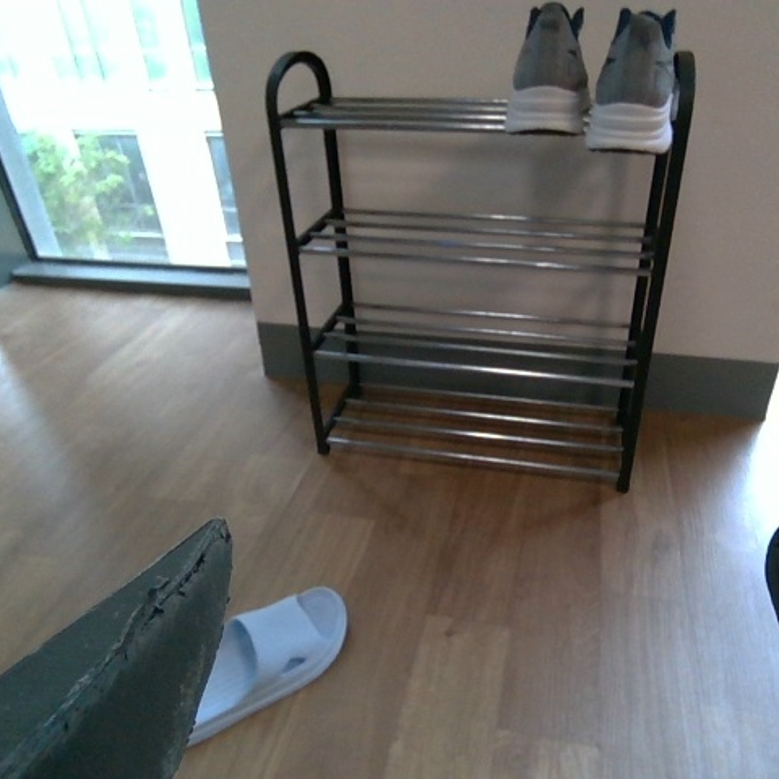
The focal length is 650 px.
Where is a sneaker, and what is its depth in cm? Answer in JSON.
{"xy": [549, 101], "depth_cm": 64.6}
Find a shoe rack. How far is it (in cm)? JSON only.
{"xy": [499, 417], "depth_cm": 105.5}
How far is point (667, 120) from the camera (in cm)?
62.5
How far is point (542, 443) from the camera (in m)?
0.992
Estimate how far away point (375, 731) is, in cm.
63.3
